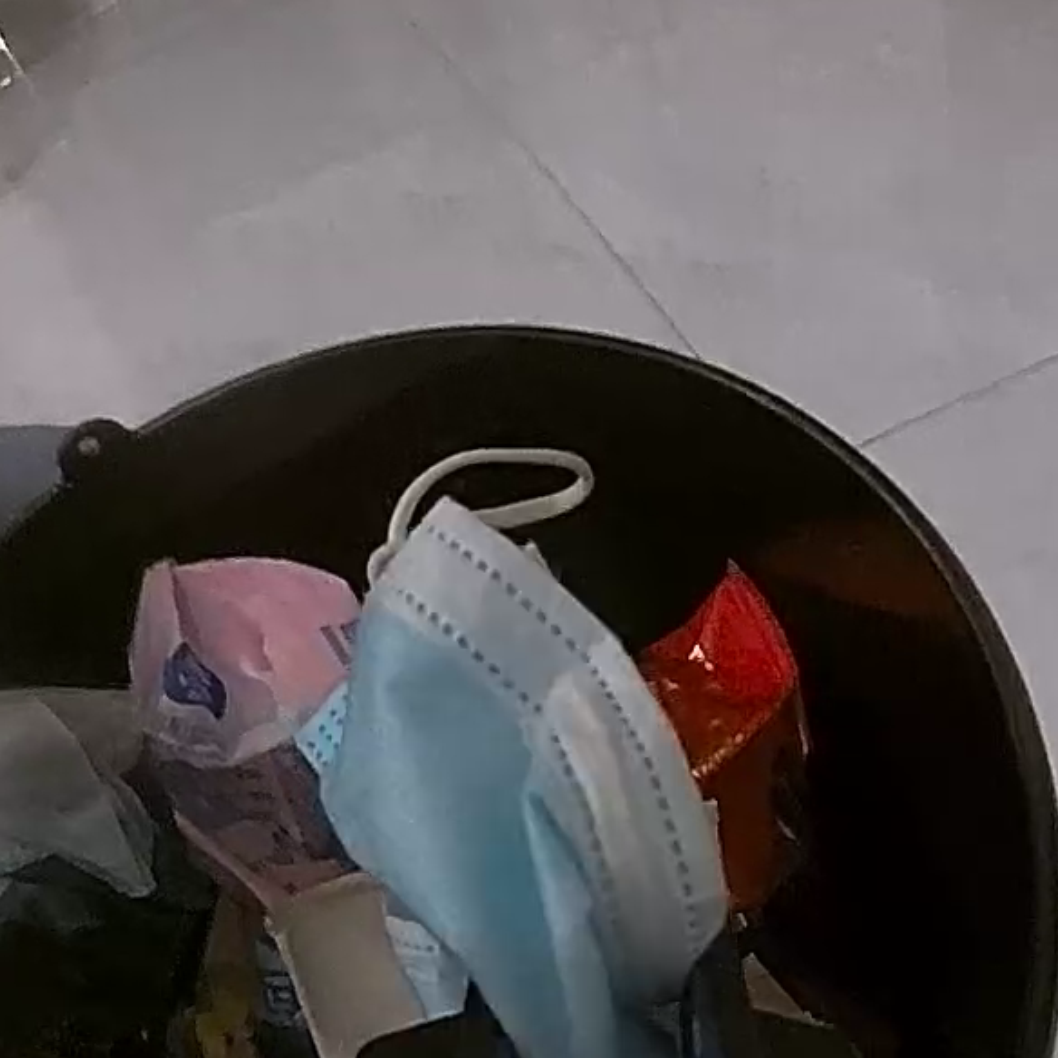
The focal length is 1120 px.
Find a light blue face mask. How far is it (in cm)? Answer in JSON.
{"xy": [495, 752], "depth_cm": 11.5}
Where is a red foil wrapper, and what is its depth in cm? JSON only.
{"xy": [725, 680], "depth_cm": 23.5}
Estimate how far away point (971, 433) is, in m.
0.654
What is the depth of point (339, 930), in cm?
19.1
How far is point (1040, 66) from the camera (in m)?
0.867
